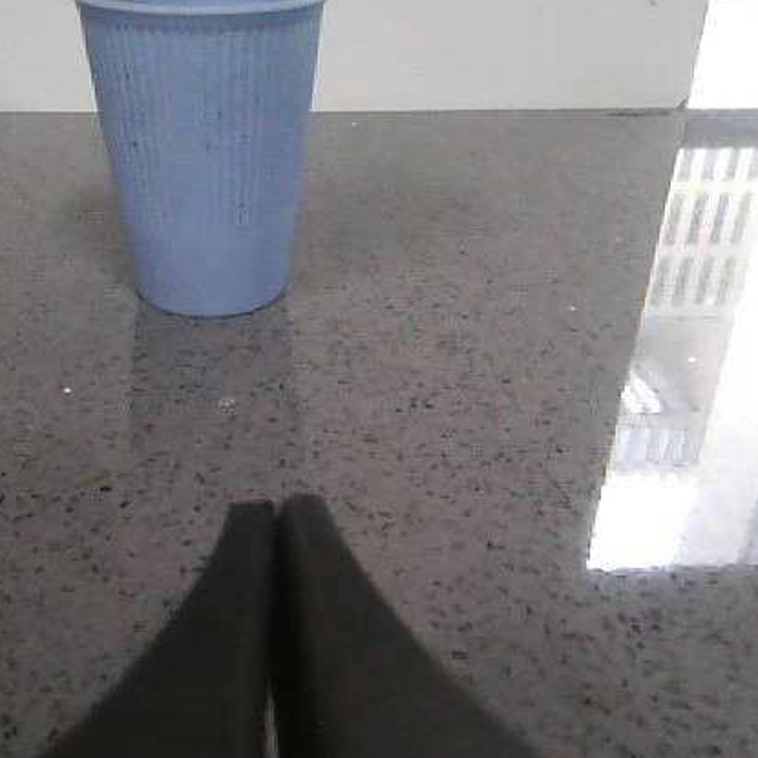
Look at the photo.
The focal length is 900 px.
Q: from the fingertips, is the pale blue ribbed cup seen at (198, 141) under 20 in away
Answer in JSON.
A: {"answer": true}
